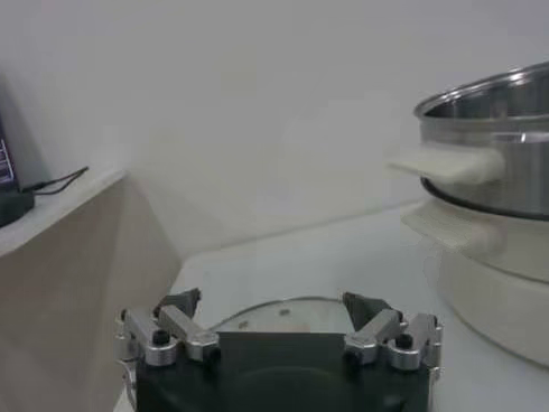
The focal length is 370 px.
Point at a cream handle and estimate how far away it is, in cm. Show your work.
Pixel: (449, 164)
Edges: (393, 161), (503, 166)
Span in the image = sqrt((503 - 393)**2 + (166 - 161)**2) = 110 px
Actual span ~ 8.6 cm
Depth = focal length * actual span / span in the image = 370 * 8.6 / 110 = 28.9 cm
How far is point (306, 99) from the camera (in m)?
0.649
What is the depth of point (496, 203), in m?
0.288
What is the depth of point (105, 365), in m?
0.858
